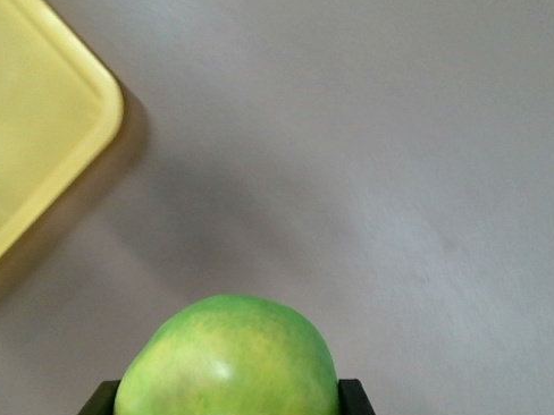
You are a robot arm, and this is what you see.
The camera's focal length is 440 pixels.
The point at (136, 66) — depth?
around 13.9in

Which of these two is further from the camera: the point at (34, 121), the apple @ (227, 398)? Not visible? Then just say NOT_FOUND.
the point at (34, 121)

Say the depth of the point at (512, 293).
around 12.8in

